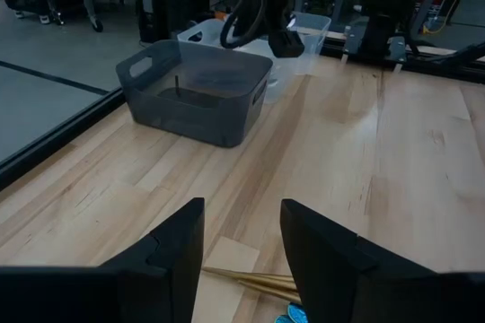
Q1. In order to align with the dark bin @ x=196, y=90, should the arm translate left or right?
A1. Left

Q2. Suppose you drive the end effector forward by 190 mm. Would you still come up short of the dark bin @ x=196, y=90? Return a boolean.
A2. True

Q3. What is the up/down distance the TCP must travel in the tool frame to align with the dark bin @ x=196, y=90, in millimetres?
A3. 3 mm up

